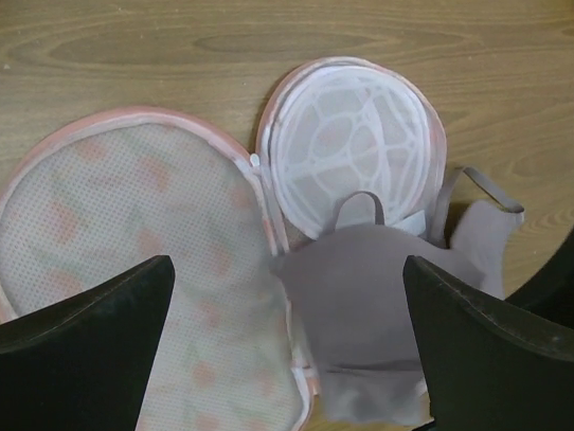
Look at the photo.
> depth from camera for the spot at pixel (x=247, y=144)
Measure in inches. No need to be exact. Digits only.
13
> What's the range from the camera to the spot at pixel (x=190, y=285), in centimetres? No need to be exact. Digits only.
33
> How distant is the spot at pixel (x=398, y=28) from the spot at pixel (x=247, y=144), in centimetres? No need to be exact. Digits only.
18
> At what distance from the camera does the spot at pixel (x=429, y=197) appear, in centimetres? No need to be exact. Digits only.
38
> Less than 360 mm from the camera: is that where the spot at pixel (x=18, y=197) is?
yes
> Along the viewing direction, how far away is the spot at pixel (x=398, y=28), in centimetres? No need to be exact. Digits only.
37
